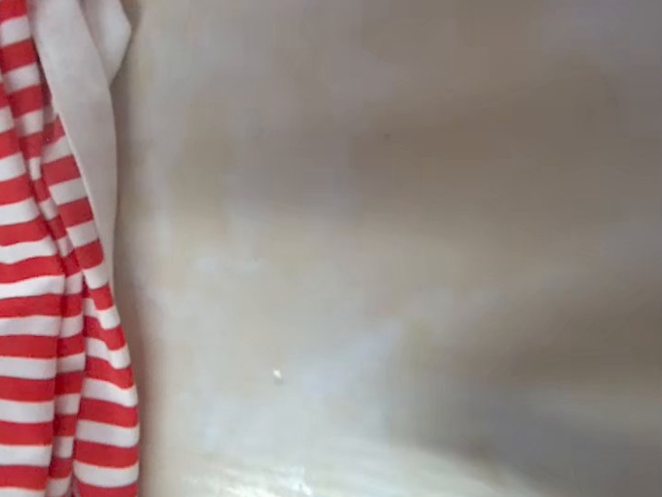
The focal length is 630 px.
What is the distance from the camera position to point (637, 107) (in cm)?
10.8

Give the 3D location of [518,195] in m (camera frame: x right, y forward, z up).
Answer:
(0.026, 0.114, 0.007)

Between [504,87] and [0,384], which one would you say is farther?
[0,384]

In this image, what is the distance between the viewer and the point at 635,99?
0.354 feet

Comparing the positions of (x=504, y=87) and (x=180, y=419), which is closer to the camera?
(x=504, y=87)

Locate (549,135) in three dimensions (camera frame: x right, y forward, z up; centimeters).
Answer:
(3.0, 11.2, 1.6)

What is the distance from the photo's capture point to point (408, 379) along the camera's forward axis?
4.90 inches

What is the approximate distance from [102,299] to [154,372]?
0.02 meters

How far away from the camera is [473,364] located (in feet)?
0.40

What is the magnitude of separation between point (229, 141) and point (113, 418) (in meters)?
0.07

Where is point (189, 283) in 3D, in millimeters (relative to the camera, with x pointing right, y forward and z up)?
(-31, 137, -7)

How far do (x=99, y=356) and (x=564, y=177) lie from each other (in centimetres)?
9.4

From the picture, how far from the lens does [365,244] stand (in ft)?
0.40

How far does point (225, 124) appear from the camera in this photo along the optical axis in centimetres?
12.8

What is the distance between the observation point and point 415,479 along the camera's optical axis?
0.13 m

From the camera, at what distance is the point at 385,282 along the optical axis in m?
0.12

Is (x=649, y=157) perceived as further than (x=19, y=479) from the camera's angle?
No

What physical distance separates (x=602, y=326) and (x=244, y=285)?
59 millimetres

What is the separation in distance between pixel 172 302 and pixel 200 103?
4.2 cm

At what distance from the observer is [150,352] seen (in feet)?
0.47

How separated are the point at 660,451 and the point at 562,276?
0.03 m
